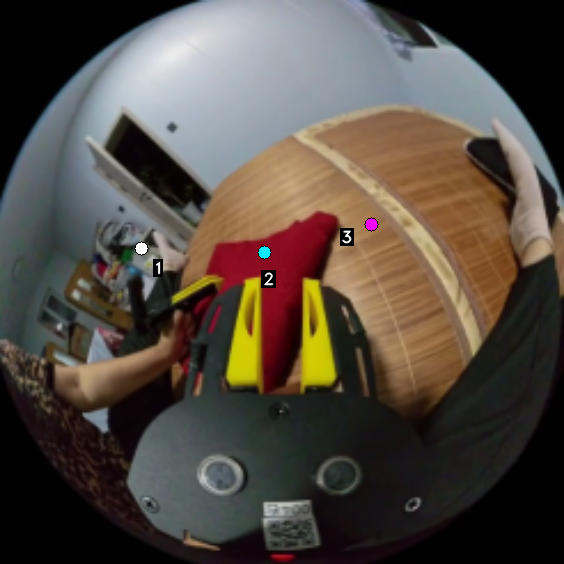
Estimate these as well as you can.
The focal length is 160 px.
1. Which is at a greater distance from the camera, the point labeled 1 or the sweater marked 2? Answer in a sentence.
Out of the point labeled 1 and the sweater marked 2, the one further from the camera is the point labeled 1.
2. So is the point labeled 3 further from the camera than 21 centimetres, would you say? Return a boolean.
True
